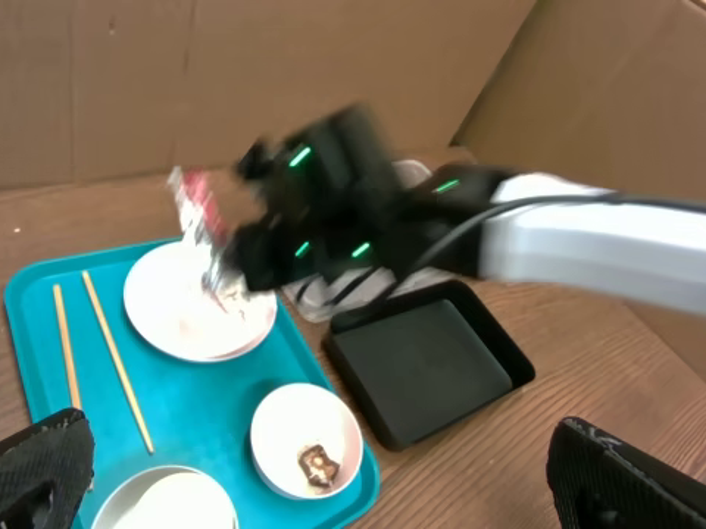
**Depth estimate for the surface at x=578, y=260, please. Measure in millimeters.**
301 millimeters.

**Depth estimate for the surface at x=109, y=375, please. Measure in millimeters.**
497 millimeters.

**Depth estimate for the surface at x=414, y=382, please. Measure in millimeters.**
645 millimeters.

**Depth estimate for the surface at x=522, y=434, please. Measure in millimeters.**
661 millimeters.

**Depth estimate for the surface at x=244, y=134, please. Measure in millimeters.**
772 millimeters.

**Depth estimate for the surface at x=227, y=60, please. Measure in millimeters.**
651 millimeters.

